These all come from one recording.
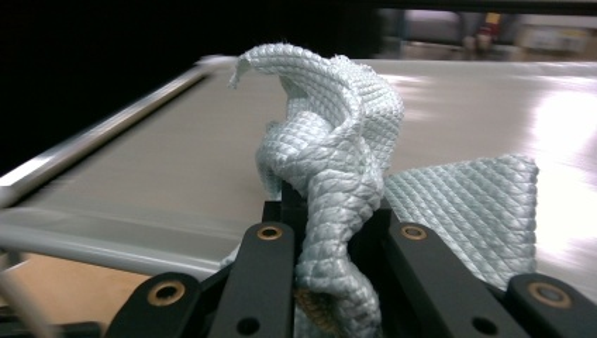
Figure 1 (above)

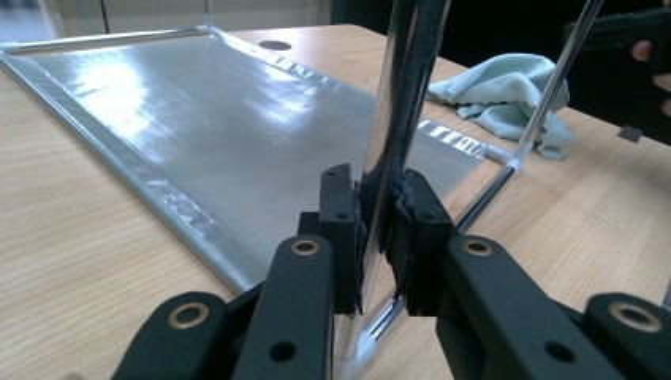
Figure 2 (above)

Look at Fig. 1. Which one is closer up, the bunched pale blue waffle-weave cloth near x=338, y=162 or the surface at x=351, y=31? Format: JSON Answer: {"result": "bunched pale blue waffle-weave cloth near x=338, y=162"}
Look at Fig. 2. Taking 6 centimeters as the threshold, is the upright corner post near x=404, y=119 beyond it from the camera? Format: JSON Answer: {"result": true}
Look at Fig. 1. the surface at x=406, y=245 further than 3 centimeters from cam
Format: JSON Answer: {"result": true}
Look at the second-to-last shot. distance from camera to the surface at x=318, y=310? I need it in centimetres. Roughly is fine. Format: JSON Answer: {"result_cm": 8}
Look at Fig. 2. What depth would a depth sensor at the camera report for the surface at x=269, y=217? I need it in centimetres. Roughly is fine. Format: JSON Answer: {"result_cm": 22}
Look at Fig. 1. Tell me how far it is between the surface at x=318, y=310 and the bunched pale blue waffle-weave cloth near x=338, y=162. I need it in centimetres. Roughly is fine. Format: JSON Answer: {"result_cm": 4}
